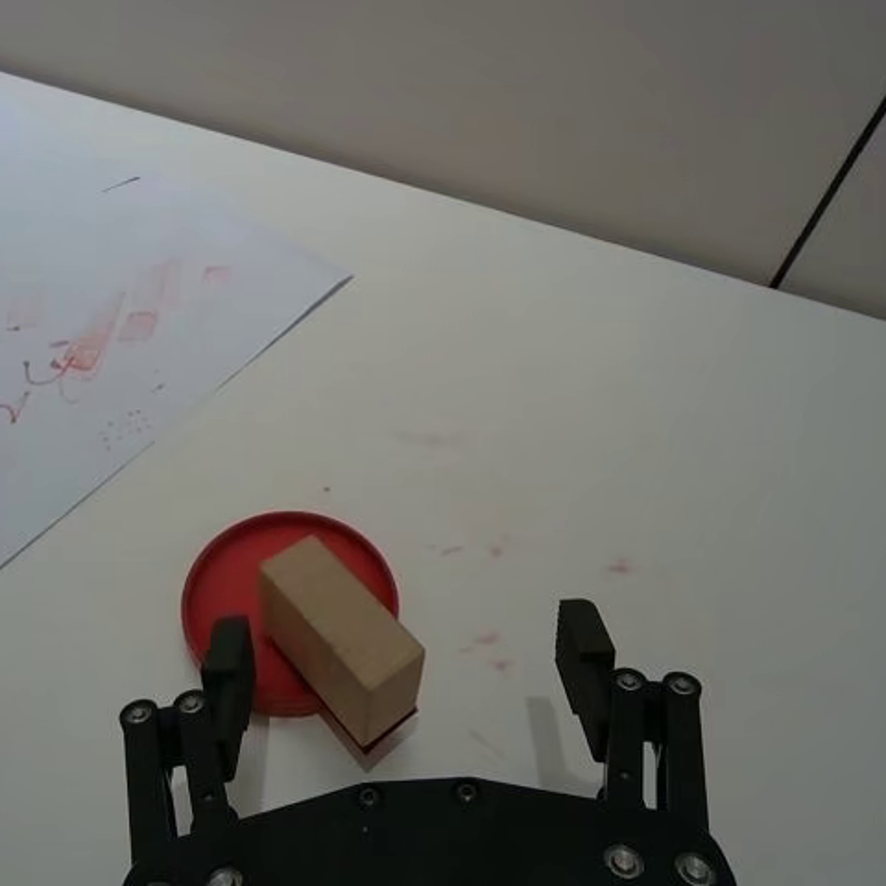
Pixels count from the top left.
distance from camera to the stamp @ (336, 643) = 7 inches
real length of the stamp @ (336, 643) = 2 inches
